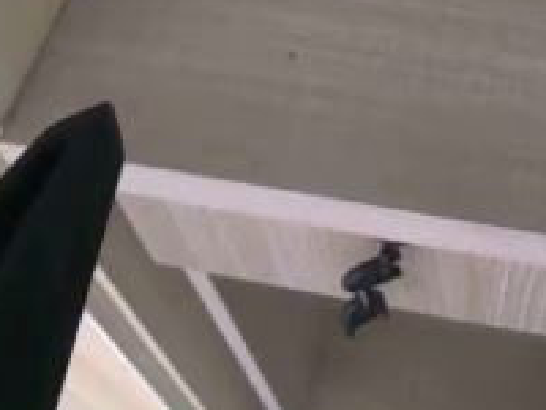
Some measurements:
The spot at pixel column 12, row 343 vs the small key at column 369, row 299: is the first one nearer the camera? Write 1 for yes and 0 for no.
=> 1
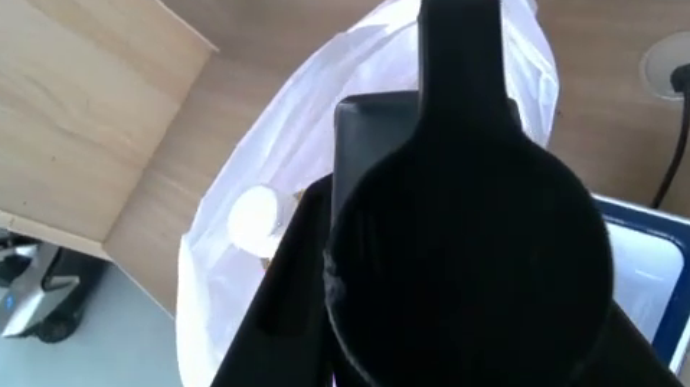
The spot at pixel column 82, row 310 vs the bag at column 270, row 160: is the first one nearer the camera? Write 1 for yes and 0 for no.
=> 0
